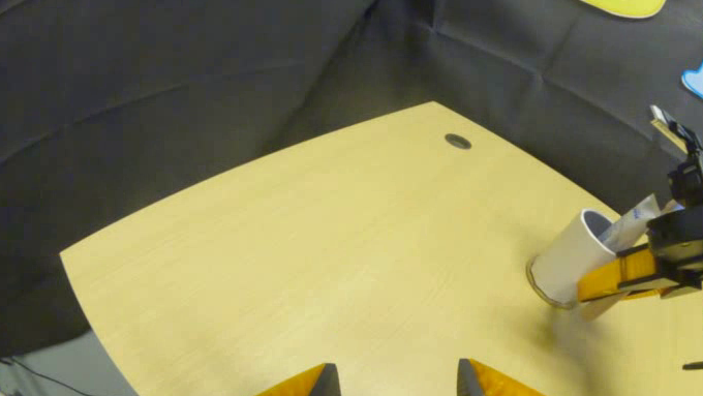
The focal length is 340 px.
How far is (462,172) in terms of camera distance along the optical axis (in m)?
0.547

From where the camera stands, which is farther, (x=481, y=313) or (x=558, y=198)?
(x=558, y=198)

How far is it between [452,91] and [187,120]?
0.731 meters

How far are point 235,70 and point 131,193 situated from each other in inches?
15.99

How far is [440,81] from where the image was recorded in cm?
91.6

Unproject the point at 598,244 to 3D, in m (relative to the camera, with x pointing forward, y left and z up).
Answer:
(0.274, -0.261, -0.054)

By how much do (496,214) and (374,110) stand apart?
2.390 feet

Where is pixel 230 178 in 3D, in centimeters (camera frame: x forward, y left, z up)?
(39.1, 15.3, 2.9)

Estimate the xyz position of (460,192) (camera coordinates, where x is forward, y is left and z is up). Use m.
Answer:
(0.489, -0.169, 0.010)

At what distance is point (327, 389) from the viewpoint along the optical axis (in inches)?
4.62

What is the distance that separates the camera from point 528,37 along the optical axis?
2.336ft

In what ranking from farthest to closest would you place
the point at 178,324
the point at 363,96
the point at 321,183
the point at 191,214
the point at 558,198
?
the point at 363,96, the point at 558,198, the point at 321,183, the point at 191,214, the point at 178,324

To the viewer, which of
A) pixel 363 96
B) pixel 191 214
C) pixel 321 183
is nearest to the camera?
pixel 191 214

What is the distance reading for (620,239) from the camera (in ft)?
0.870

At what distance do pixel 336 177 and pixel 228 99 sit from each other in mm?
498

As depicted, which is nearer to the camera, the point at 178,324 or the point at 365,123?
the point at 178,324

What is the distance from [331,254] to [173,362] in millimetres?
196

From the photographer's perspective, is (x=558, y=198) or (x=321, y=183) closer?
(x=321, y=183)

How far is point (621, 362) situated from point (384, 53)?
1.119m

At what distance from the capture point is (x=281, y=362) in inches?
8.90

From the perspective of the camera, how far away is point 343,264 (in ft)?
1.062

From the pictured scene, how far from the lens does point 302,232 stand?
34.7 centimetres

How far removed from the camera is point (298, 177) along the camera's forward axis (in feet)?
1.386
